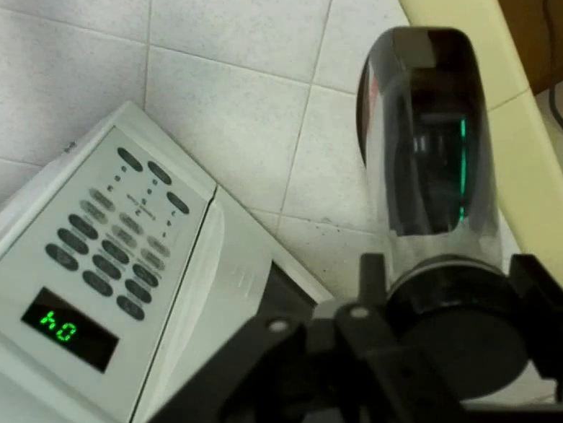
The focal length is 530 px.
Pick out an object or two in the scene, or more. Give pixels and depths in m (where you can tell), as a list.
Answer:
- clear bottle (442, 136)
- tiled counter (228, 56): 0.361 m

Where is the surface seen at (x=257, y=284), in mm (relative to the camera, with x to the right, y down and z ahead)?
(-14, 43, 317)

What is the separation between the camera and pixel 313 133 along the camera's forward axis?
386mm

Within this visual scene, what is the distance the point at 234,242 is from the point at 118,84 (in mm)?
138

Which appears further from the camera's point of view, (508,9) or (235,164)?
(508,9)

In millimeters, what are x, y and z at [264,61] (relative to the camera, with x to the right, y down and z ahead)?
(-10, -100, 361)

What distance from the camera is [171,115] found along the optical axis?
0.39 m

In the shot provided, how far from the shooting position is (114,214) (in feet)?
0.92

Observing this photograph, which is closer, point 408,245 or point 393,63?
point 408,245

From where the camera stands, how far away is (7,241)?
0.22m

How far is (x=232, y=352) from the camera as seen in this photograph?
0.11m

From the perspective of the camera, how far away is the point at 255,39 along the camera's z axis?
354mm

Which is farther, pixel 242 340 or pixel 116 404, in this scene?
pixel 116 404

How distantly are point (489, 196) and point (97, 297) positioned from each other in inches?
6.68

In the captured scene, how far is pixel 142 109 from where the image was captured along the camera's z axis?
0.39m

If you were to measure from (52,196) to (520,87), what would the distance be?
0.972 feet

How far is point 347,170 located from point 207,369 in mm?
308

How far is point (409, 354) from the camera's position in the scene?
98 mm
